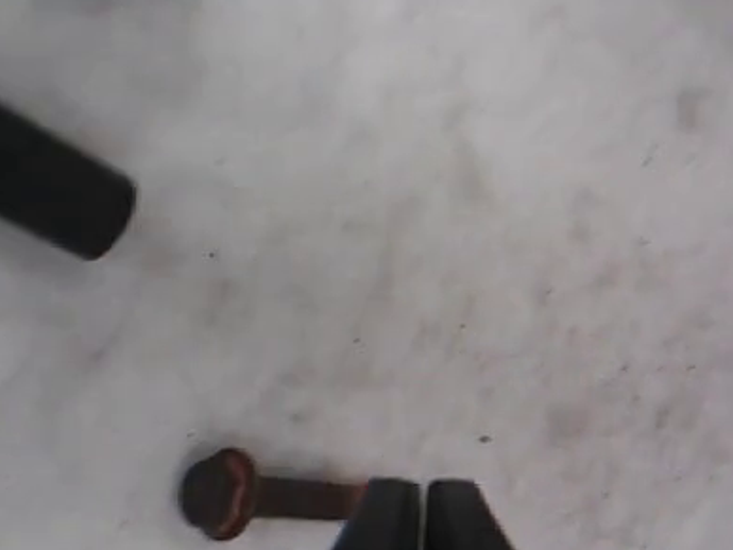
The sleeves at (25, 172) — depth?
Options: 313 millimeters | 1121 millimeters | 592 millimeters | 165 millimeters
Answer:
165 millimeters
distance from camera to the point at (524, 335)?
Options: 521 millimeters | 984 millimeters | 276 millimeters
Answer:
276 millimeters
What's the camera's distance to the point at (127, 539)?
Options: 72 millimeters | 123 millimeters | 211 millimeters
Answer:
211 millimeters
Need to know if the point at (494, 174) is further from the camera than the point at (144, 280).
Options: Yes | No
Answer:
Yes
